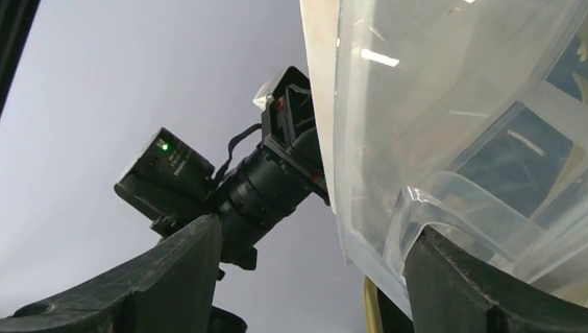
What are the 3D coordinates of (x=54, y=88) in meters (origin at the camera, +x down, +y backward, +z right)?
(-0.159, -0.944, -0.486)

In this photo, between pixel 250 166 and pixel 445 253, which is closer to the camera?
pixel 445 253

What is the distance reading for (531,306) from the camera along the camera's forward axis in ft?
0.238

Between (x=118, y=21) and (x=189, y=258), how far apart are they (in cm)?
93.7

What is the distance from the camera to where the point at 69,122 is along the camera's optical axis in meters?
0.956

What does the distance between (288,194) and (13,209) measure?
875 mm

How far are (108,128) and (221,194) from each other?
0.698 m

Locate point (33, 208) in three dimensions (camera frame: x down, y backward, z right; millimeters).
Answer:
(89, -980, -550)

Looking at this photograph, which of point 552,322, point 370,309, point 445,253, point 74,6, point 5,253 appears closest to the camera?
point 552,322

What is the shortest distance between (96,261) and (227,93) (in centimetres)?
46.3

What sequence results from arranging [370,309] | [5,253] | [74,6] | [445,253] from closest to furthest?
1. [445,253]
2. [370,309]
3. [74,6]
4. [5,253]

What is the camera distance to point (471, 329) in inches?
3.09

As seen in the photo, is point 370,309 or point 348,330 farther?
point 348,330

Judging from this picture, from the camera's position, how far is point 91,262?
3.274ft

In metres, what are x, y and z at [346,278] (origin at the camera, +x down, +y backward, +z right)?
(0.263, -1.054, 0.125)

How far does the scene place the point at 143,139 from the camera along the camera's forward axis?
96.7 cm

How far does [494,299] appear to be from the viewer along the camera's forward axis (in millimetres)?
77

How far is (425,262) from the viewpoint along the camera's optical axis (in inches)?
4.38

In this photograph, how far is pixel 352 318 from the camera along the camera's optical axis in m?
1.071

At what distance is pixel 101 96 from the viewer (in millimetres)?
951

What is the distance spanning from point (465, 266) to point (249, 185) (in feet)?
0.833

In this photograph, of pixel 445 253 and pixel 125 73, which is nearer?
pixel 445 253

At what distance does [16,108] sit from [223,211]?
2.632ft
